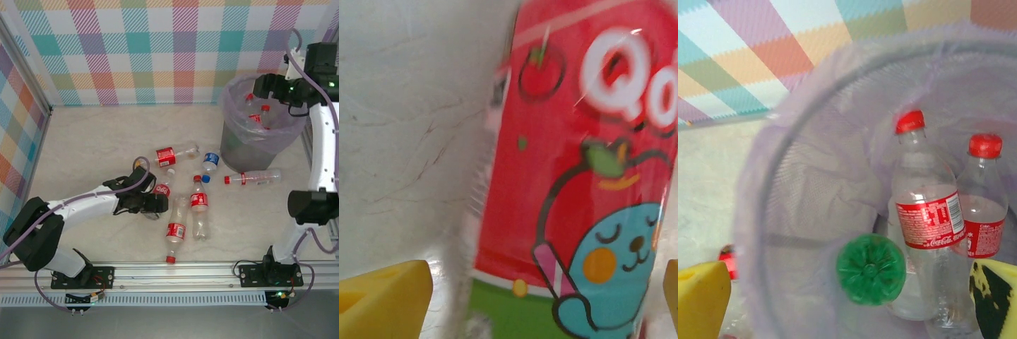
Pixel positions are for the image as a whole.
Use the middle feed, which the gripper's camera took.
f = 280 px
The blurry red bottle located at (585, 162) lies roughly 4.6 centimetres from the fingertips.
